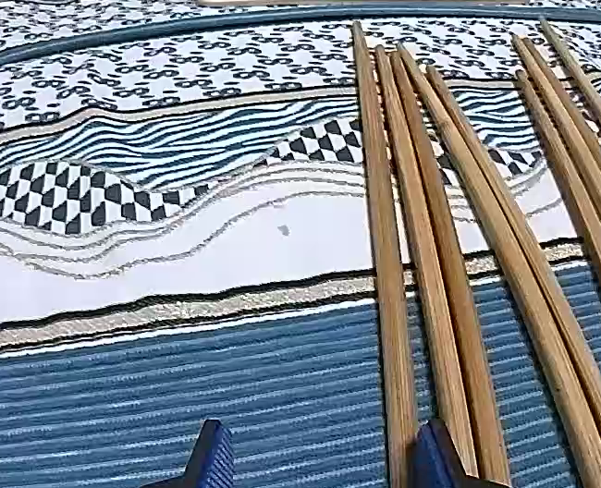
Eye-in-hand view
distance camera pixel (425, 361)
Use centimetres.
14.7 cm

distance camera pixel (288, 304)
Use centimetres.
15.8 cm

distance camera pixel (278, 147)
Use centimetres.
20.4 cm

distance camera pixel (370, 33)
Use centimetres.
26.9 cm

